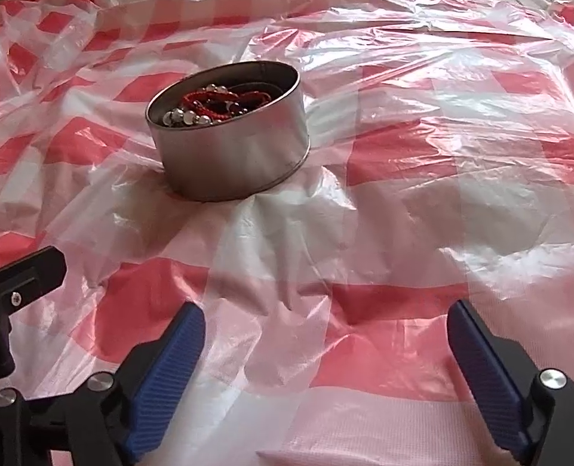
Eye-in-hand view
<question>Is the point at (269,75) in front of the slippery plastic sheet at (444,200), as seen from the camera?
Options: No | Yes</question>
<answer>No</answer>
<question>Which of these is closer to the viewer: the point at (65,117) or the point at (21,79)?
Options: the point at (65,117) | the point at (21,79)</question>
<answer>the point at (65,117)</answer>
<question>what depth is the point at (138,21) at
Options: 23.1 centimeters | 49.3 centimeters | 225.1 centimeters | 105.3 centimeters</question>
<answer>49.3 centimeters</answer>
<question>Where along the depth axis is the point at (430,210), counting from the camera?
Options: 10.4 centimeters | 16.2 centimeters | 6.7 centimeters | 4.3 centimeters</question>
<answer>16.2 centimeters</answer>
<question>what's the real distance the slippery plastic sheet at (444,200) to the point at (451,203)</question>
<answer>0.4 centimeters</answer>
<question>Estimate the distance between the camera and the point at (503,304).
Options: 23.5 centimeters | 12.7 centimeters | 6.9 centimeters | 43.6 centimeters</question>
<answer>12.7 centimeters</answer>
